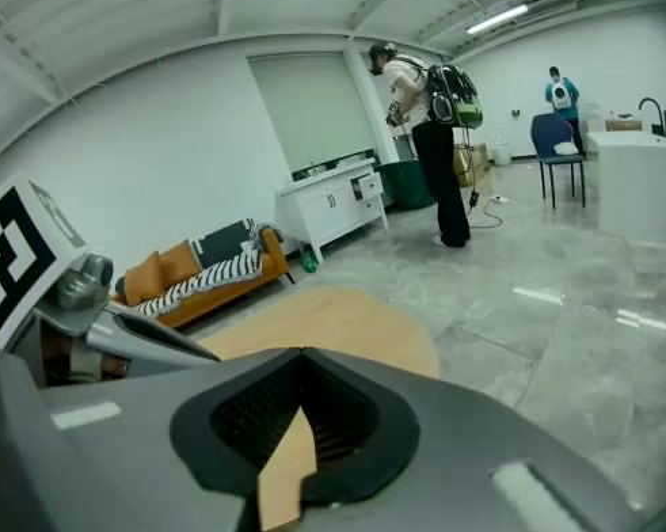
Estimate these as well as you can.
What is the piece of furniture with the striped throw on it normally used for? Sitting or lounging
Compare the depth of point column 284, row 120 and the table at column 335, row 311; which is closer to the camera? The table at column 335, row 311
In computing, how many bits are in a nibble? Four bits
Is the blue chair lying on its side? No, the blue chair is standing upright.
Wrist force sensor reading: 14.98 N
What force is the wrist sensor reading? 14.98 N
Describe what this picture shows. A wide-angle view past a dark gripper shows a white-walled room with a shiny grey floor, an orange sofa, a white cabinet, a blue chair and two people wearing backpacks.
